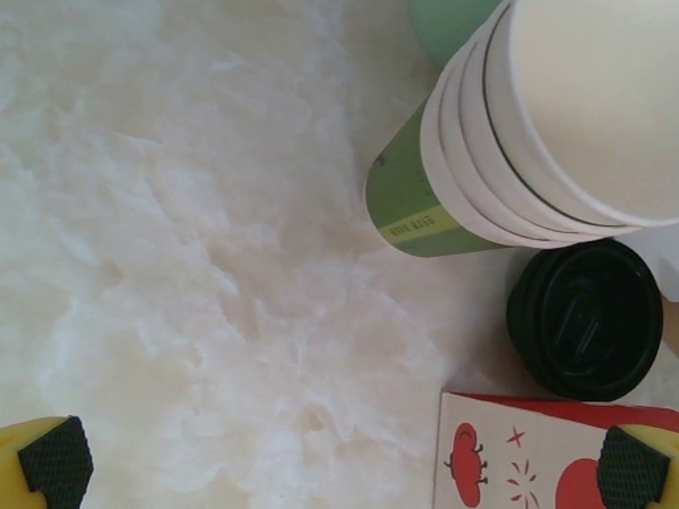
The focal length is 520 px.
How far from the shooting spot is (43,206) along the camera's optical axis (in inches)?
9.45

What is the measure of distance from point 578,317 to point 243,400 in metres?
0.192

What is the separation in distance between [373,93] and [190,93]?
0.102 metres

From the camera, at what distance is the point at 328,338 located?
0.890 feet

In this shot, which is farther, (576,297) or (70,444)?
(576,297)

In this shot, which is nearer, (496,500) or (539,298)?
(496,500)

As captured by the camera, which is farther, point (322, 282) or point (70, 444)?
point (322, 282)

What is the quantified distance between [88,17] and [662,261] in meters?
0.355

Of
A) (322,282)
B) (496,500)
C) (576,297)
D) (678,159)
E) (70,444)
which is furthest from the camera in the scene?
(576,297)

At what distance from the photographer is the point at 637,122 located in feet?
0.629

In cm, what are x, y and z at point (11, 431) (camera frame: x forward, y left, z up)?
(8.5, 5.4, -2.9)

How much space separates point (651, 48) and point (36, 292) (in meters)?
0.264

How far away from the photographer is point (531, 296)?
0.274 meters

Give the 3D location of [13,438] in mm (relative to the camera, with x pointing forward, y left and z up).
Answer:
(82, 52, -29)

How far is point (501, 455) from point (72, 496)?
0.187m

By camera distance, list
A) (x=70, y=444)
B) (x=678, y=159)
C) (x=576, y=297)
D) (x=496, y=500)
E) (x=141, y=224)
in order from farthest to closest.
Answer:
(x=576, y=297)
(x=141, y=224)
(x=496, y=500)
(x=678, y=159)
(x=70, y=444)

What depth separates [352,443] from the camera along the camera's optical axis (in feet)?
0.874

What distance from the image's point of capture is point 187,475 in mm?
240

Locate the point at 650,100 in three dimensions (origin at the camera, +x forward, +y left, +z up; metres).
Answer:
(0.185, -0.112, 0.055)

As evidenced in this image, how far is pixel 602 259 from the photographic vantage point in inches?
11.49

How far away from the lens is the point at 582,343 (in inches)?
11.61

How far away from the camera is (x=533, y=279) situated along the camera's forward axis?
0.913 ft

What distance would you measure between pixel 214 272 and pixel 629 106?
0.634ft
